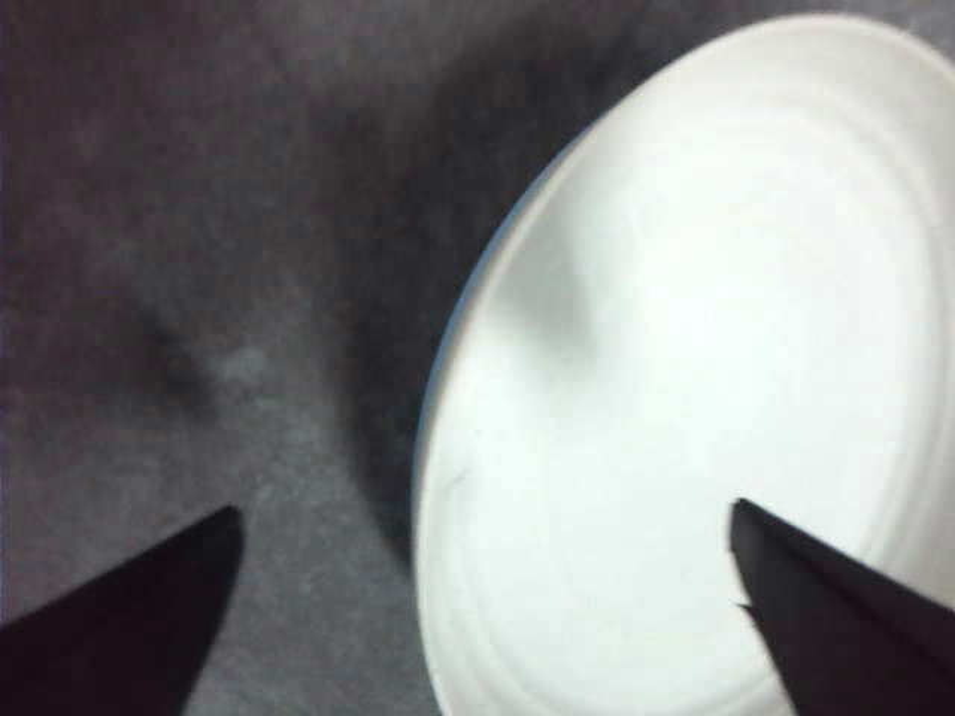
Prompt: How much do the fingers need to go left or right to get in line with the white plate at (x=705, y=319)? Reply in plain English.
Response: 2.2 inches to the right, approximately.

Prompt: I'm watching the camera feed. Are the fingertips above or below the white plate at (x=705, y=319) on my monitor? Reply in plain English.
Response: In the picture, the fingertips are below the white plate at (x=705, y=319).

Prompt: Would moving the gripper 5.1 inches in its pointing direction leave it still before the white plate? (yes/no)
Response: No.

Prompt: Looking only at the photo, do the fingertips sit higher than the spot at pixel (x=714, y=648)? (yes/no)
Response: Yes.

